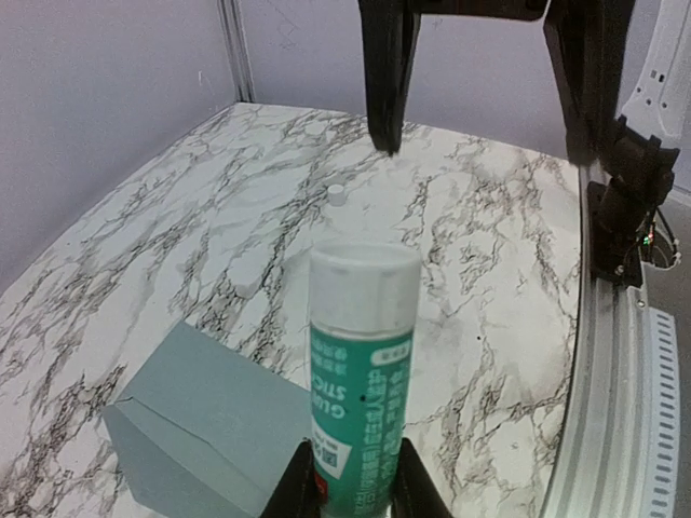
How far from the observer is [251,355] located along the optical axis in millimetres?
311

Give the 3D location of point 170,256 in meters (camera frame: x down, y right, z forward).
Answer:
(-0.012, -0.221, 0.407)

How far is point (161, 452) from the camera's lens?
9.73 inches

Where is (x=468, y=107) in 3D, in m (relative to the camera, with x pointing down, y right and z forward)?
(-0.276, 0.201, 0.572)

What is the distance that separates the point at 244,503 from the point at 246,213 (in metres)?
0.34

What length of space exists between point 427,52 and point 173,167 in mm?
476

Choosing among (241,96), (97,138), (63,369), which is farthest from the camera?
(241,96)

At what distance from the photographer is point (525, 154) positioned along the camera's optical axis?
51.6cm

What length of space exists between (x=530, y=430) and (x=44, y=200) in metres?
0.71

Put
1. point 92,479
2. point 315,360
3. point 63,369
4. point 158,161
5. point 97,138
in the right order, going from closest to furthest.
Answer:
1. point 315,360
2. point 92,479
3. point 63,369
4. point 97,138
5. point 158,161

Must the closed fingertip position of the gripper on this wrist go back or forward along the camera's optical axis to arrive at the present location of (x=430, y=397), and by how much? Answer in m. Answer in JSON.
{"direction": "forward", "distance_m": 0.182}

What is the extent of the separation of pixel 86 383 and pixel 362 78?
662 millimetres

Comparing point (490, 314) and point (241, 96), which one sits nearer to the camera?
point (490, 314)

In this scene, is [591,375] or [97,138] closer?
[591,375]

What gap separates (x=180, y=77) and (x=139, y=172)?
22.0 centimetres

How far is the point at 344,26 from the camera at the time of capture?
581mm

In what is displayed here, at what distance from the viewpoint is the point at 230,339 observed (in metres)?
0.32

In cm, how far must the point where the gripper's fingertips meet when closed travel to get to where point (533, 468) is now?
21.4

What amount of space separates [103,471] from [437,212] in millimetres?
446

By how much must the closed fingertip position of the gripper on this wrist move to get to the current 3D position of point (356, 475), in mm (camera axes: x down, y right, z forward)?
(-12, 0, -28)

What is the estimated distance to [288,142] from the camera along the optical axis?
572 millimetres

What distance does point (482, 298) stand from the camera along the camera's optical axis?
1.106ft

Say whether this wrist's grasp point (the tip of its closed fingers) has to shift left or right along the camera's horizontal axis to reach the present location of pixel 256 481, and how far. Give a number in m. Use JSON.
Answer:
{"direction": "left", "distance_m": 0.072}

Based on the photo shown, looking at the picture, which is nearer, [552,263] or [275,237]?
[552,263]

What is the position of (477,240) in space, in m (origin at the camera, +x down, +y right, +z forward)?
(-0.029, 0.140, 0.391)

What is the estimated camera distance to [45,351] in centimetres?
31.6

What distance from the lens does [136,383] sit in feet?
0.95
